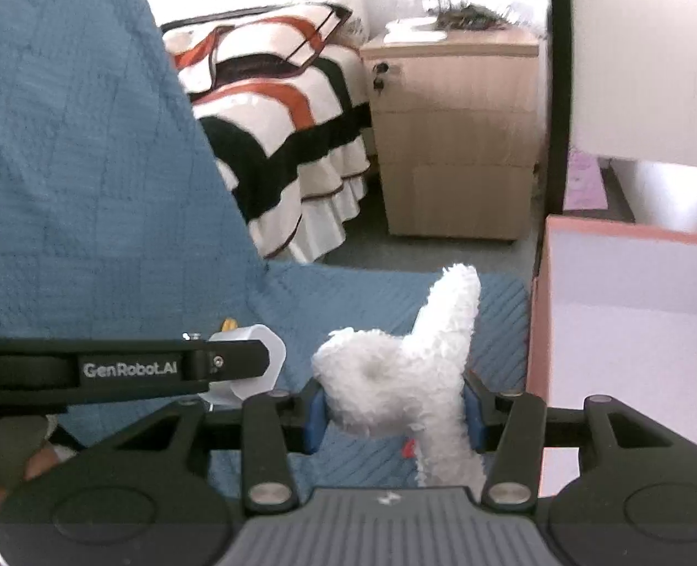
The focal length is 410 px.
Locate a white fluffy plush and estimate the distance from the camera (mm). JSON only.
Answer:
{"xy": [412, 368], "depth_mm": 124}

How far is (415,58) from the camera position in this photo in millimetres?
824

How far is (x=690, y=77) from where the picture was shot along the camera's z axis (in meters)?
0.257

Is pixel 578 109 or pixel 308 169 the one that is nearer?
pixel 578 109

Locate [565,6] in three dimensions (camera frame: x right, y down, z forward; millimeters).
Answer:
(188, -252, 269)

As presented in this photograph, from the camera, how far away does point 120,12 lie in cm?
32.7

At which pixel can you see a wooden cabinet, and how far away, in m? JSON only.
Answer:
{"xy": [456, 131], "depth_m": 0.927}

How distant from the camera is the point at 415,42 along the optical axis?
2.649ft

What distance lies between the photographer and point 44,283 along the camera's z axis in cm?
30.4

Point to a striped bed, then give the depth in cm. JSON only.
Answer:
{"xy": [275, 120], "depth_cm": 71.8}

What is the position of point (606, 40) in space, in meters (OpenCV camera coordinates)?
(0.232, -0.228, 0.274)

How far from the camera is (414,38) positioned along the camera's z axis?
2.710 ft

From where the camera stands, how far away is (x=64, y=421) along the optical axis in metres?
0.312

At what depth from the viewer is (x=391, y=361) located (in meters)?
0.127

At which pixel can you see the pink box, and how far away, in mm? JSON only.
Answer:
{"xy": [671, 324], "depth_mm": 373}

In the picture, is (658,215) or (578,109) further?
(658,215)

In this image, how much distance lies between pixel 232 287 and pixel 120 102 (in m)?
0.283

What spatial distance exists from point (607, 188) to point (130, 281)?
1350 mm

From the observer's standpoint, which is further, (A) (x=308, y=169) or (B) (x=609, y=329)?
(A) (x=308, y=169)

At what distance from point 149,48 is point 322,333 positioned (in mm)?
402

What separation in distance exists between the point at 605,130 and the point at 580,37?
0.099 m
